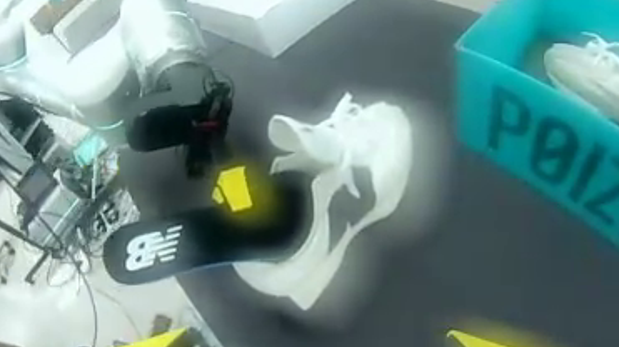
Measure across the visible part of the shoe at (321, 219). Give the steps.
True size ≈ 24.8 cm
Opposite edges: (300, 306), (352, 97)
Size in pixels = sqrt((352 - 300)^2 + (306 - 97)^2) = 215 px
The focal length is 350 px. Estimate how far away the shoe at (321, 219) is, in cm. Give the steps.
Distance from the camera = focal length * true size / size in pixels = 350 * 24.8 / 215 = 40.4 cm
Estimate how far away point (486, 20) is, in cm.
33.6
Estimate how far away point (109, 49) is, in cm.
37.1
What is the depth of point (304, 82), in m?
0.591
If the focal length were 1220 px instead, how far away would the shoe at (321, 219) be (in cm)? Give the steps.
Distance from the camera = focal length * true size / size in pixels = 1220 * 24.8 / 215 = 140.7 cm
